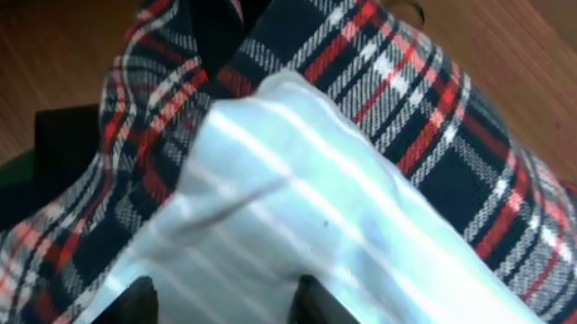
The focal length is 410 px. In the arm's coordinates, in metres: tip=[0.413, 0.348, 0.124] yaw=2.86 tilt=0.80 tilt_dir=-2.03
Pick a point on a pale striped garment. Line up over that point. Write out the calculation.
Pale striped garment: pixel (306, 202)
Where the gripper would land: (226, 297)
Offset right in the image ≈ 0.015 m
Offset up in the image ≈ 0.020 m
Image right, in the arm's axes = (cos(yaw), sin(yaw)) = (cos(2.86), sin(2.86)) = (-0.961, 0.278)
Image up, in the arm's axes = (-sin(yaw), cos(yaw)) = (-0.278, -0.961)
Move = offset right * image right + offset up * image up = 0.015 * (-0.961, 0.278) + 0.020 * (-0.278, -0.961) = (-0.020, -0.015) m
New position = tip + move = (0.413, 0.348) + (-0.020, -0.015) = (0.393, 0.333) m
Length of the move = sqrt((-0.020)^2 + (-0.015)^2) = 0.025 m
Lined up already (within 0.02 m)? 0.025 >= 0.02, so no
